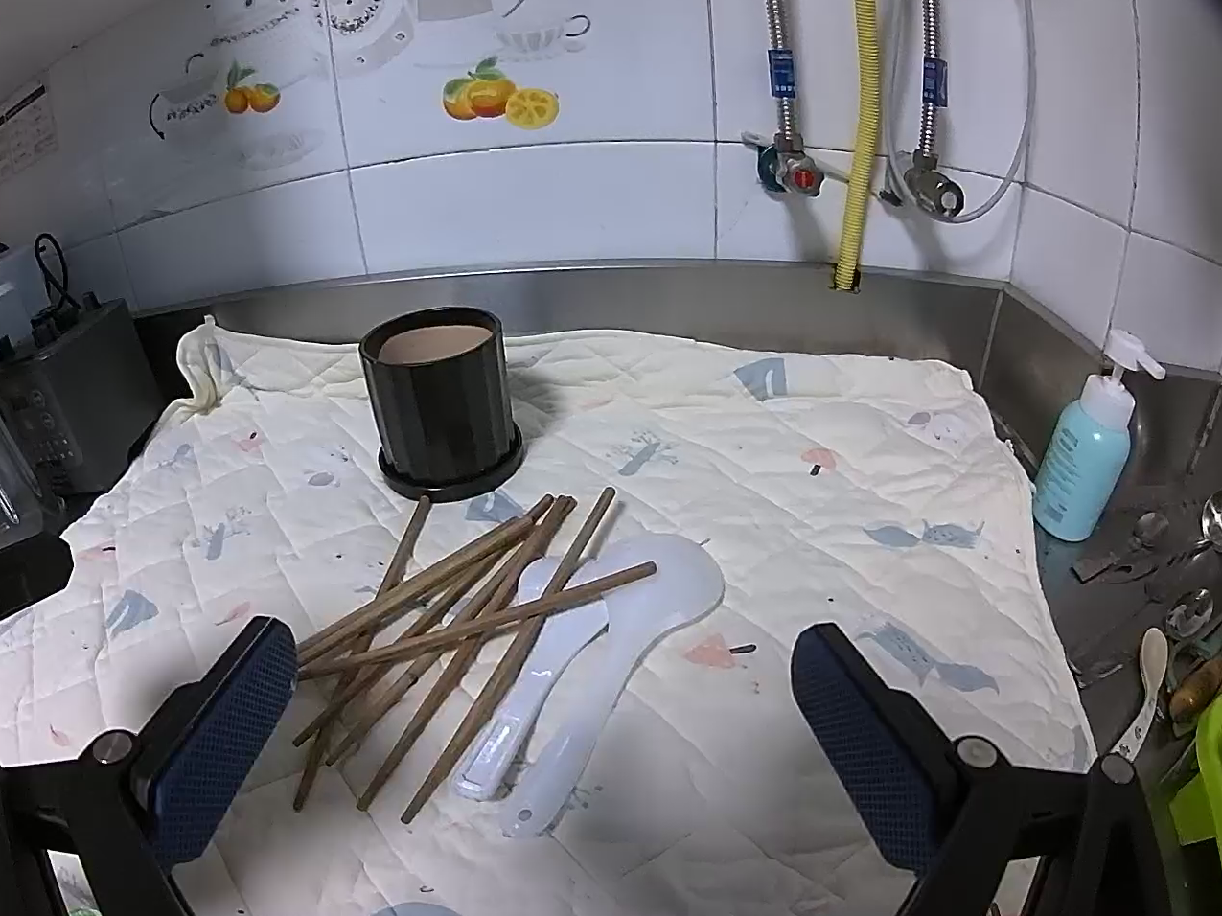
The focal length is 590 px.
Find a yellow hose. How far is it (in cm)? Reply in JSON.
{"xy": [849, 241], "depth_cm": 44.8}
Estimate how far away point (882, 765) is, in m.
0.068
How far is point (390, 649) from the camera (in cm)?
30.1
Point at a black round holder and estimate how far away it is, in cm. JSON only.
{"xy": [433, 367], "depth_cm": 36.6}
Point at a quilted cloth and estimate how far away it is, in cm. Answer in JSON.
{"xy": [710, 881], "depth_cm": 18.7}
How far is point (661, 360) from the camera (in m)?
0.500
